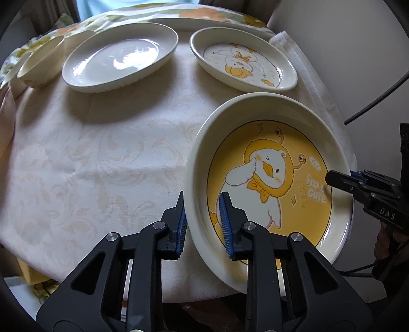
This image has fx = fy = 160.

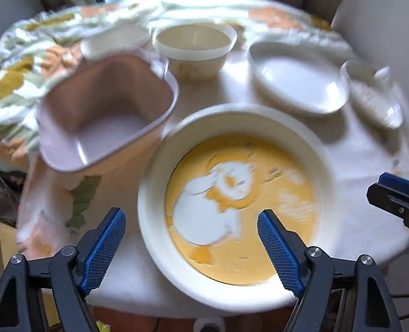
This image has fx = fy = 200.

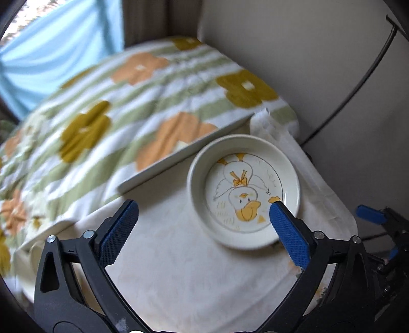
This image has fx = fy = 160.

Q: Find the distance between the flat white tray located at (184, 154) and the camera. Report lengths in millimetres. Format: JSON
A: {"value_mm": 250}
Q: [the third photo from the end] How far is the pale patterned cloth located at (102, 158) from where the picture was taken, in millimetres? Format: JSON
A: {"value_mm": 136}
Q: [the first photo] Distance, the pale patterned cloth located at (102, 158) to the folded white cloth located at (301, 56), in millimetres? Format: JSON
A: {"value_mm": 322}
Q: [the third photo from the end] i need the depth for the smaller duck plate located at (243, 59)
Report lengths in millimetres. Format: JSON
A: {"value_mm": 234}
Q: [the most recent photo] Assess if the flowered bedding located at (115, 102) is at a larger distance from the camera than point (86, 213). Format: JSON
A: {"value": true}
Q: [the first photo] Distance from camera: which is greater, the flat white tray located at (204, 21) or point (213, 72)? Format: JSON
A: {"value": "flat white tray located at (204, 21)"}
